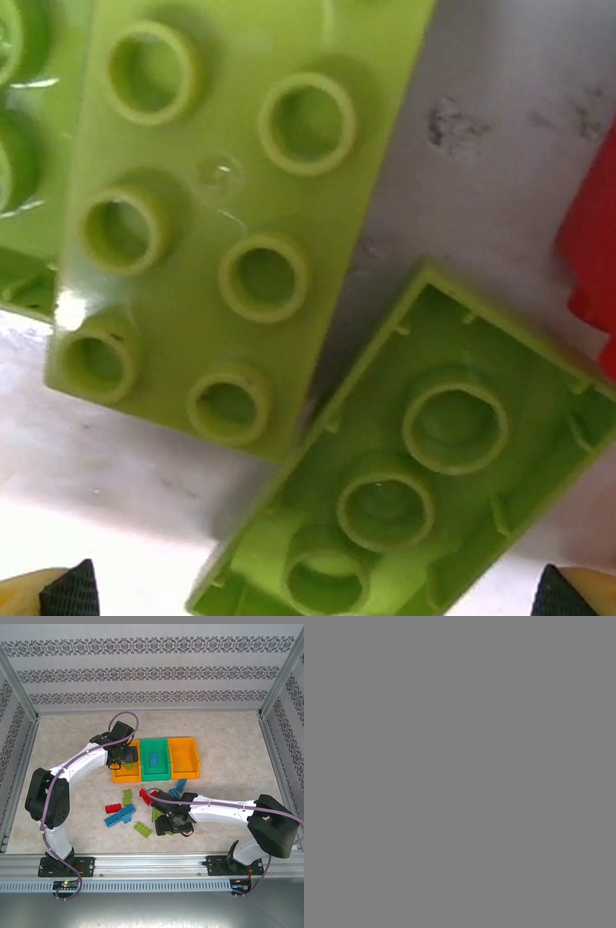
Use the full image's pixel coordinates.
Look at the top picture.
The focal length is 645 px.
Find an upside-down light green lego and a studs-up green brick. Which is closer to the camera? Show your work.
Upside-down light green lego: pixel (416, 473), depth ≈ 8.9 cm
Studs-up green brick: pixel (236, 187), depth ≈ 6.8 cm
Compare the depths: 6.8 < 8.9
Answer: studs-up green brick
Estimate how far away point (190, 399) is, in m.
0.077
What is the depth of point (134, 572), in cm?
11.5
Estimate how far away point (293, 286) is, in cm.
7.2
